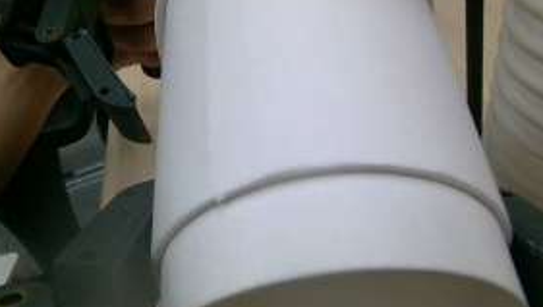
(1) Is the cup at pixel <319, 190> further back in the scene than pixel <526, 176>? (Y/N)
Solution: N
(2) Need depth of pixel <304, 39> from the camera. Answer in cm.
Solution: 6.5
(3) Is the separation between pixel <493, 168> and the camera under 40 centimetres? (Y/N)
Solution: Y
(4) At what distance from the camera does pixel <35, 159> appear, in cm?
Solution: 38.7
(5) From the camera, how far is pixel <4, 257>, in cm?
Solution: 85.1
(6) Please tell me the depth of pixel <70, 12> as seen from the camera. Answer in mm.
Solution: 151
